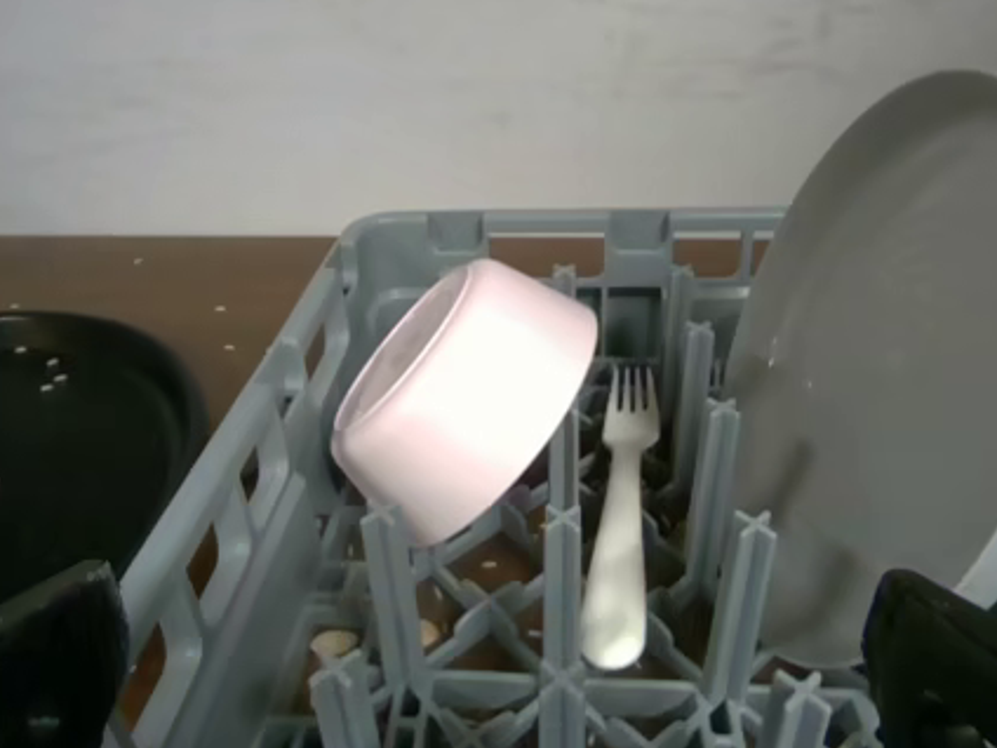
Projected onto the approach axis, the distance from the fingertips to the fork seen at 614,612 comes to 12.3 centimetres.
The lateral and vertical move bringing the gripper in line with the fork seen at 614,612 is 4.3 centimetres right and 12.5 centimetres down.
